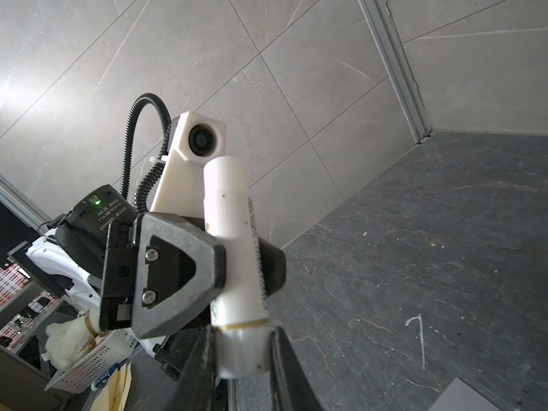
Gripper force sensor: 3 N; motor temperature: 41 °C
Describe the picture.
A white tube is held between robot grippers over a dark grey surface, with grey tiled walls behind and a white basket holding a fluffy toy at the lower left.
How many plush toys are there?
There is one plush toy.
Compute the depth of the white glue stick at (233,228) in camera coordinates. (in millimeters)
100
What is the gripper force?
3 N
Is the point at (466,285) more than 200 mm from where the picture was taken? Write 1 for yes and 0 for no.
1
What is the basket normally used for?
It is used for holding and carrying things.
